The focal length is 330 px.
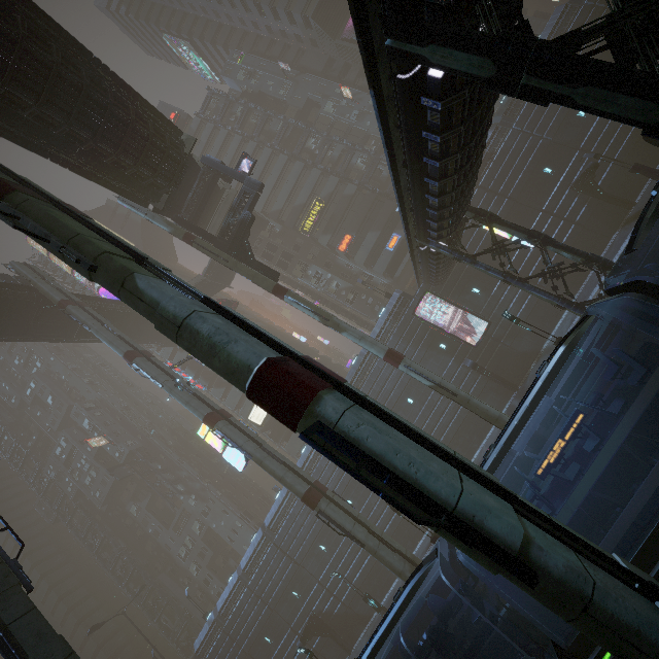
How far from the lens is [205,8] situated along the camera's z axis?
5788cm

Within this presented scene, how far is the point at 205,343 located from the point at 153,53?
339ft

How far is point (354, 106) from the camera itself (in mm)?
48969

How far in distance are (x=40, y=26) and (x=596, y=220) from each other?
3871 cm

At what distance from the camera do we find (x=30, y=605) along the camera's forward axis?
31.3 feet

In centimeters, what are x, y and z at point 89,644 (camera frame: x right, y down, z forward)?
(-4387, 5740, 6012)

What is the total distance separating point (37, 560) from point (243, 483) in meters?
47.1

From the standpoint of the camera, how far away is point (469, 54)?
251 inches

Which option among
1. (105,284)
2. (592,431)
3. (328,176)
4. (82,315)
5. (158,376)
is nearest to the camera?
(105,284)

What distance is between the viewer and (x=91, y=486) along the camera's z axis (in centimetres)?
5847

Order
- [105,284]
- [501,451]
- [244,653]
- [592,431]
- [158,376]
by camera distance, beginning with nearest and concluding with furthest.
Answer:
[105,284] → [592,431] → [501,451] → [158,376] → [244,653]

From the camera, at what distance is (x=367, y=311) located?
45.2 m

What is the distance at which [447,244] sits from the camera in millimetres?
20359

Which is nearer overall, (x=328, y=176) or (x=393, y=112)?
(x=393, y=112)

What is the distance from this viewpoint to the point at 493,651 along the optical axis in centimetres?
1012

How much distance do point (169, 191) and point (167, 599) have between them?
62.7m

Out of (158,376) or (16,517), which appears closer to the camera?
(158,376)

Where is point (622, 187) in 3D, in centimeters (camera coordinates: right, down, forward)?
(2498, -1207, 2809)

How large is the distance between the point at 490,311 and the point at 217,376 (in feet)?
137

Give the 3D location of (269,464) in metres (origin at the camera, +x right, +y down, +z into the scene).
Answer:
(-4.09, 9.19, 22.36)

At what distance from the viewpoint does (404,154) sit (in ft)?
36.0

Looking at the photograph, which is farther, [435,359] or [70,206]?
[435,359]

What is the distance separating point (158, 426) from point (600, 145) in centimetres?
7723
